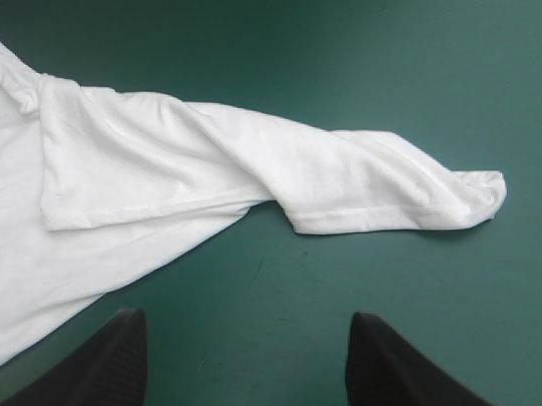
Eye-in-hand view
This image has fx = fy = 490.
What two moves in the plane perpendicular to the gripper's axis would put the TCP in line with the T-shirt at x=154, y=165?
3.0 inches left / 1.4 inches down
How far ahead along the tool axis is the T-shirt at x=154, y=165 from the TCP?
12.1 inches
